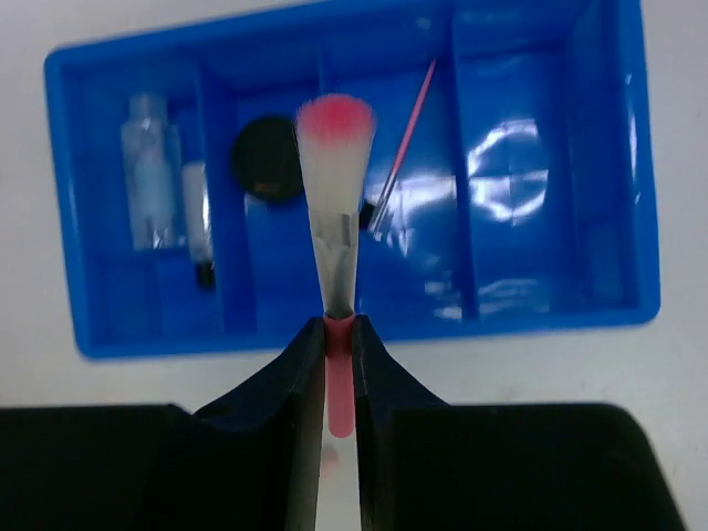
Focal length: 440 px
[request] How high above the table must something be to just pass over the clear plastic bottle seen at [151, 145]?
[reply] 0.037 meters.
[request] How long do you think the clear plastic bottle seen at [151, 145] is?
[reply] 0.112 meters.
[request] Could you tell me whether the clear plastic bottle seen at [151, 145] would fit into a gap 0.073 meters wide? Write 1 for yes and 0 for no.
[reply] 1
